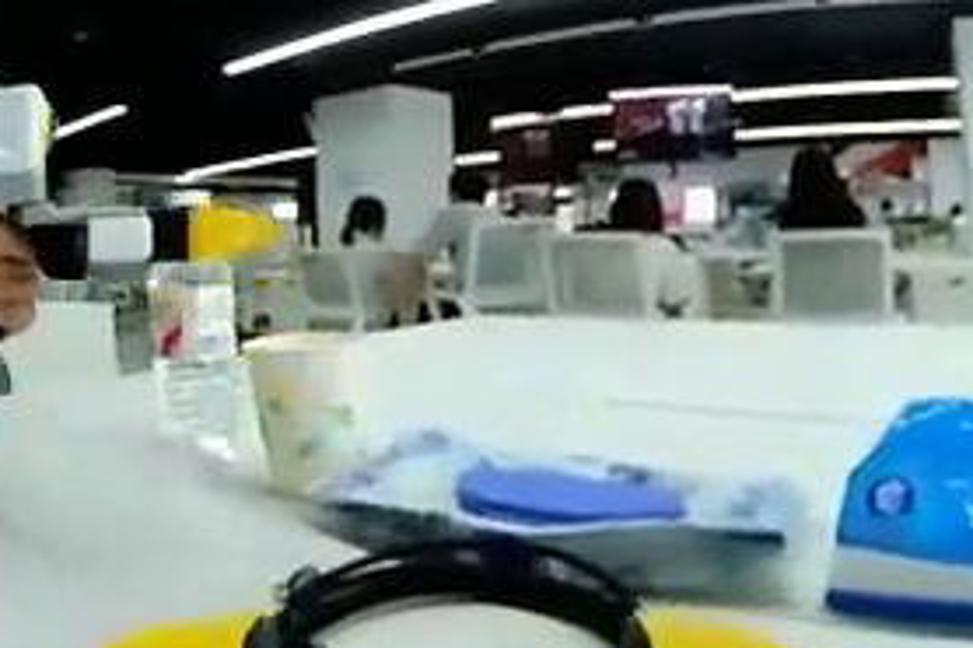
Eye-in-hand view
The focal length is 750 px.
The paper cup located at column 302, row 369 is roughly 5.1 centimeters across.
